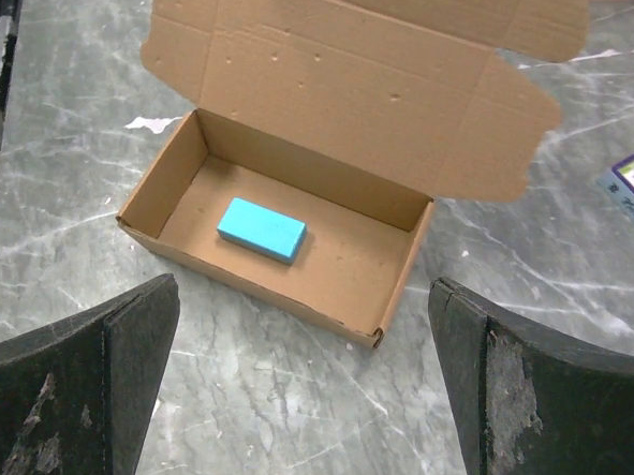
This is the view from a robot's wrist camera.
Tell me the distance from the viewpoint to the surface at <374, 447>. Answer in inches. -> Approx. 10.1 inches
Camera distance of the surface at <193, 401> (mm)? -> Approx. 268 millimeters
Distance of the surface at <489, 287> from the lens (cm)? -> Approx. 29.5 centimeters
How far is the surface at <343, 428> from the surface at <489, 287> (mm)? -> Approx. 138 millimeters
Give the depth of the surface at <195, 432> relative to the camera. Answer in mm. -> Approx. 261 millimeters
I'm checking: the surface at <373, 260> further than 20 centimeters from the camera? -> Yes
